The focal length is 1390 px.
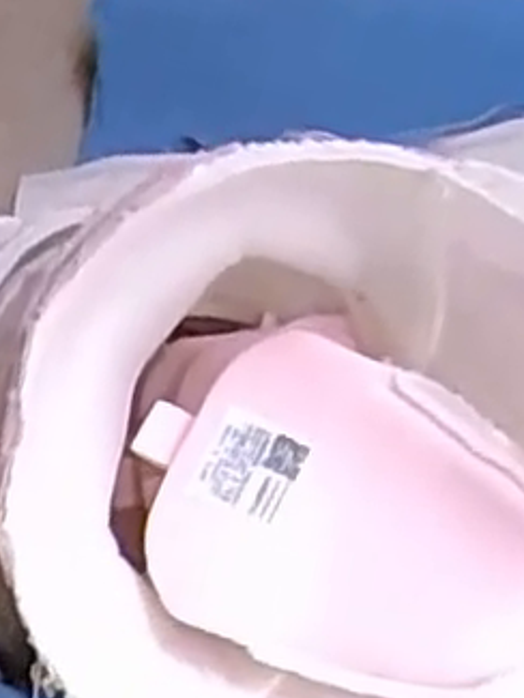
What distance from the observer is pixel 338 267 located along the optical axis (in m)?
0.358

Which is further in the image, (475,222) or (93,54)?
(93,54)

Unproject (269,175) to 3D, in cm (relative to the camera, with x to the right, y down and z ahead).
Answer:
(0.2, -4.0, 32.1)

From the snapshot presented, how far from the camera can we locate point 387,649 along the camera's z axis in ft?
1.079

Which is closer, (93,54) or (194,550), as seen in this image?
(194,550)

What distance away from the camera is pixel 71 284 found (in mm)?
306

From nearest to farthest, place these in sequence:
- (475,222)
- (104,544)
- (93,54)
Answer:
(475,222) < (104,544) < (93,54)

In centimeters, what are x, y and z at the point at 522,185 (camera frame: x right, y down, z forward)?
(6.2, -3.9, 32.9)

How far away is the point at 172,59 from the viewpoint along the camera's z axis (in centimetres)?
95.9

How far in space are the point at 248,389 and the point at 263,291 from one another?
0.049 metres

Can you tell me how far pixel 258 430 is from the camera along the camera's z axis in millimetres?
354

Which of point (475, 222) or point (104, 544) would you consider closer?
point (475, 222)

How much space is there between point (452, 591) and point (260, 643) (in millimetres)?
48

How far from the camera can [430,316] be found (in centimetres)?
36.2

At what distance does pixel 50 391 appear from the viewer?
0.324 metres

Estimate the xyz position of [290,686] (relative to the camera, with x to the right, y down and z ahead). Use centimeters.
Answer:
(0.7, 8.3, 34.2)

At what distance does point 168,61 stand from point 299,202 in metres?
0.649

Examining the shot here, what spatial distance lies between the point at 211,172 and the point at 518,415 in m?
0.098

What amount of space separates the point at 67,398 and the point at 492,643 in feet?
0.380

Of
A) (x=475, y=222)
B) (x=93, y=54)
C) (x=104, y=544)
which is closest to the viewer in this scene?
(x=475, y=222)

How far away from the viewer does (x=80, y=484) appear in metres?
0.349

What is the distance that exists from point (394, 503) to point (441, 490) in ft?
0.040

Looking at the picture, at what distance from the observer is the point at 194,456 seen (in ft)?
1.163
